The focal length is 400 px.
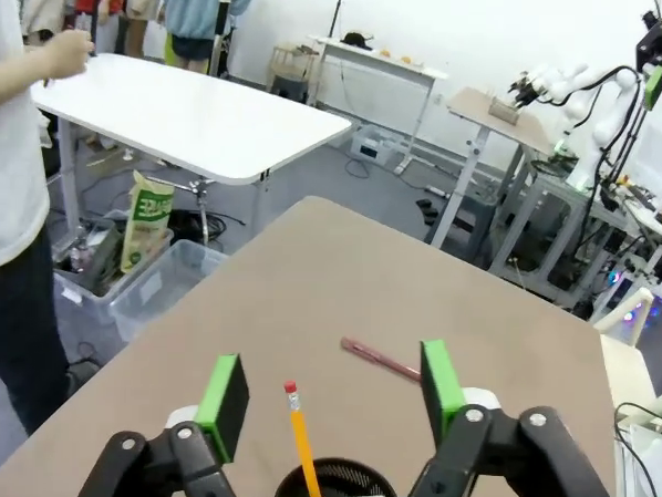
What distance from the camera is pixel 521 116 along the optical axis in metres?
2.317

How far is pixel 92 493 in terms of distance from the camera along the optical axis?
76mm

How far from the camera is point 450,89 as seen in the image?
3613 mm

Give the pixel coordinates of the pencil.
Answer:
(298, 438)

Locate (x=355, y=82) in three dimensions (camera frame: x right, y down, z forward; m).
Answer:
(0.258, -1.715, 3.911)

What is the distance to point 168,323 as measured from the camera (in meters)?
0.416

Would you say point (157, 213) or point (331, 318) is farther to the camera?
point (157, 213)

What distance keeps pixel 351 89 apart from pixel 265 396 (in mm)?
4021

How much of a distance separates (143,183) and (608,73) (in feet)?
7.382

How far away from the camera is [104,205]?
83.66 inches

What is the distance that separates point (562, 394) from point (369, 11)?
393.7cm

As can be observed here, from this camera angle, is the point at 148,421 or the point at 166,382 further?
the point at 166,382

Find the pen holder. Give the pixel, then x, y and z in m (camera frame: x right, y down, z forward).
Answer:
[333, 479], at (0.002, 0.165, 0.255)

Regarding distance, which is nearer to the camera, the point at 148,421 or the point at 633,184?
the point at 148,421

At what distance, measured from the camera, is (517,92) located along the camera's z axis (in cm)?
215.8

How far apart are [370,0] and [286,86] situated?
1.244m

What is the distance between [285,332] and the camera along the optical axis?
17.86 inches

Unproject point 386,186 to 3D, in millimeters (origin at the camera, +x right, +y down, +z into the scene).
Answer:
(453, -503, 3214)

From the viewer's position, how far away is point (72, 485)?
244 mm
